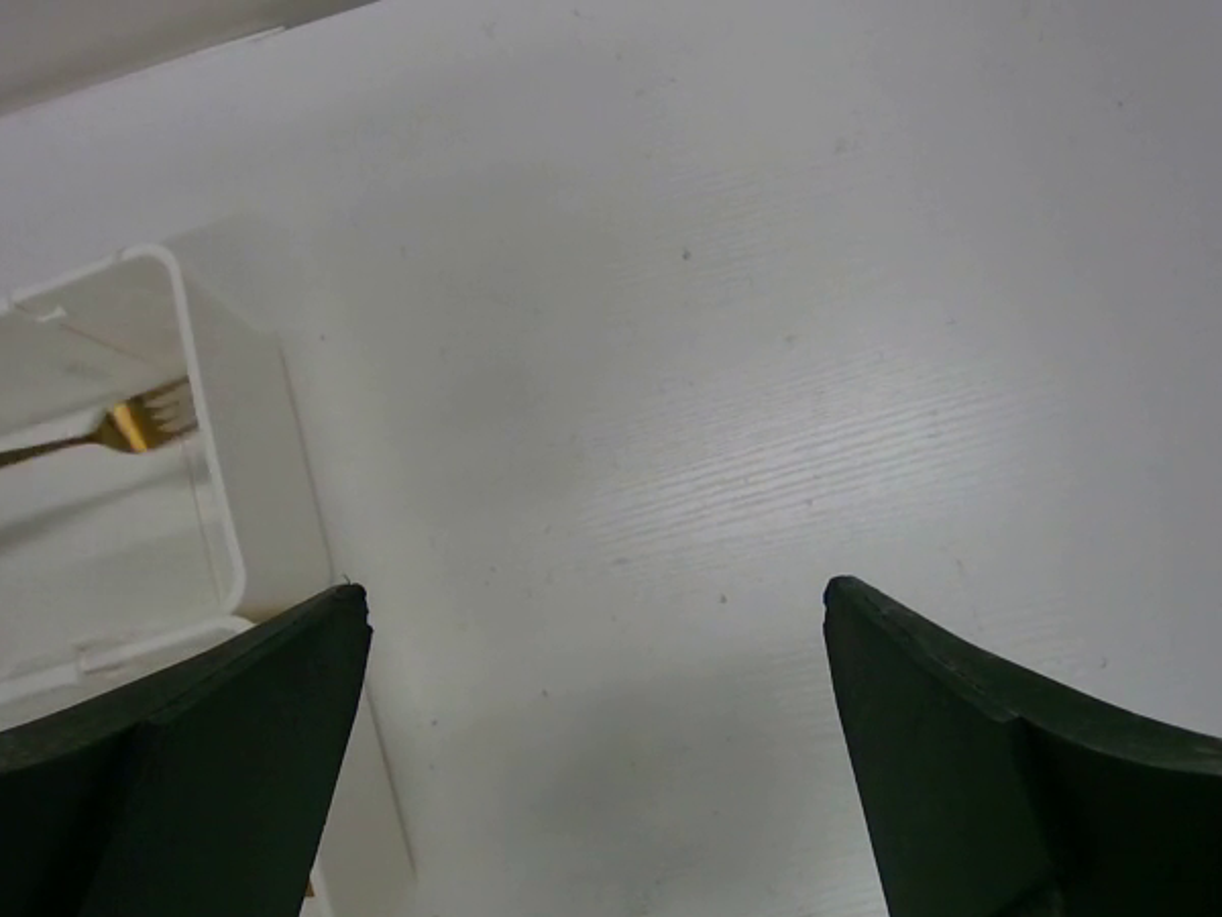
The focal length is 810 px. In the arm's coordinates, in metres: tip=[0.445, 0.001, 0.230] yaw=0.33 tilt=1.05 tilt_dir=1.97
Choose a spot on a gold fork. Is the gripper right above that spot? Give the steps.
Gold fork: at (141, 424)
Where the gripper would land: (673, 617)
Error right in the picture: about -0.249 m
Error up in the picture: about 0.093 m
Picture right, in the arm's axes = (cos(yaw), sin(yaw)) = (cos(0.33), sin(0.33)) = (0.946, 0.324)
Picture up, in the arm's axes = (-sin(yaw), cos(yaw)) = (-0.324, 0.946)
Move = error right * picture right + error up * picture up = -0.249 * (0.946, 0.324) + 0.093 * (-0.324, 0.946) = (-0.266, 0.007) m
Goal = tip + move = (0.445, 0.001) + (-0.266, 0.007) = (0.179, 0.008) m
Distance to move = sqrt((-0.266)^2 + 0.007^2) = 0.266 m
Lined up (within 0.02 m)? 0.266 >= 0.02, so no
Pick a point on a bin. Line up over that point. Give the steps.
Bin: at (223, 490)
Where the gripper would land: (673, 617)
Error right in the picture: about -0.148 m
Error up in the picture: about 0.044 m
Picture right, in the arm's axes = (cos(yaw), sin(yaw)) = (cos(0.33), sin(0.33)) = (0.946, 0.324)
Picture up, in the arm's axes = (-sin(yaw), cos(yaw)) = (-0.324, 0.946)
Move = error right * picture right + error up * picture up = -0.148 * (0.946, 0.324) + 0.044 * (-0.324, 0.946) = (-0.154, -0.006) m
Goal = tip + move = (0.445, 0.001) + (-0.154, -0.006) = (0.291, -0.005) m
Distance to move = sqrt((-0.154)^2 + (-0.006)^2) = 0.154 m
Already lined up (within 0.02 m)? 0.154 >= 0.02, so no
